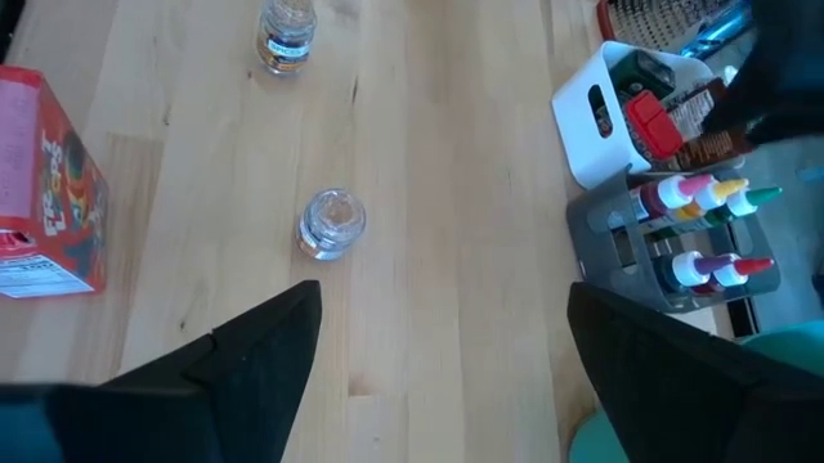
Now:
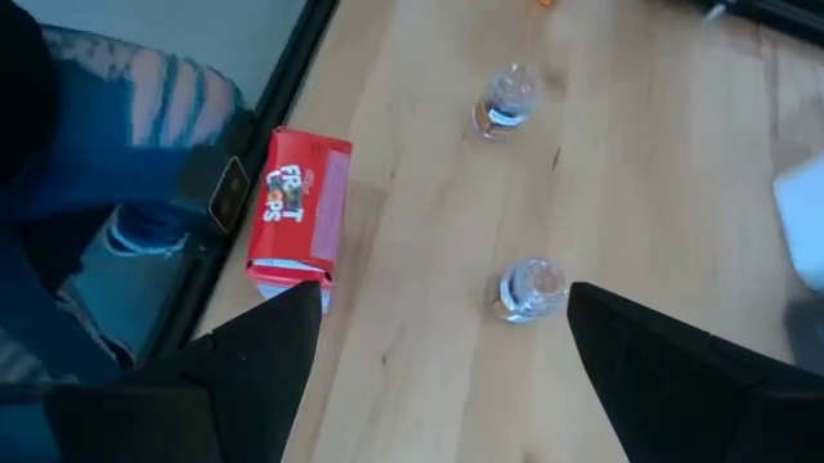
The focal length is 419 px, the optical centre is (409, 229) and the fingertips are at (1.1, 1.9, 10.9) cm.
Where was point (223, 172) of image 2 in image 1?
out of view
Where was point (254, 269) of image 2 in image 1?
out of view
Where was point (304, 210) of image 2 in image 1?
out of view
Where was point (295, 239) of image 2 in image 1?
out of view
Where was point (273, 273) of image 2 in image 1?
out of view
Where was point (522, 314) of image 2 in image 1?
[326, 250]
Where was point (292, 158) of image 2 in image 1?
out of view
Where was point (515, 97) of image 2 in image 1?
[289, 23]
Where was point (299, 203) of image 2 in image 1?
out of view
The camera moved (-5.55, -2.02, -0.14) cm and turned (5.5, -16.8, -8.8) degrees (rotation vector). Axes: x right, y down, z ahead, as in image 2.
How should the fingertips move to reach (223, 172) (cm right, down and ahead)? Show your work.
Match in image 1: out of view, so can't triangulate
Depth ~ 26.1 cm
Right of the camera = (x - centre x) * depth / focal length = (223 - 409) * 26.1 / 419 = -11.6 cm
Down from the camera = (y - centre y) * depth / focal length = (172 - 229) * 26.1 / 419 = -3.6 cm
Offset = (right, down, depth) - fingertips = (-11.6, -3.6, 26.1) - (1.1, 1.9, 10.9) = (-12.7, -5.5, 15.2) cm
Would closing now pinch that exact spot? no
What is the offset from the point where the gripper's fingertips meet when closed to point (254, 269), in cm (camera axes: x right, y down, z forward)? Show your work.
Match in image 1: out of view, so can't triangulate
Depth ~ 18.2 cm
Right of the camera = (x - centre x) * depth / focal length = (254 - 409) * 18.2 / 419 = -6.7 cm
Down from the camera = (y - centre y) * depth / focal length = (269 - 229) * 18.2 / 419 = 1.7 cm
Offset = (right, down, depth) - fingertips = (-6.7, 1.7, 18.2) - (1.1, 1.9, 10.9) = (-7.8, -0.2, 7.3) cm
Would closing now pinch that exact spot? no
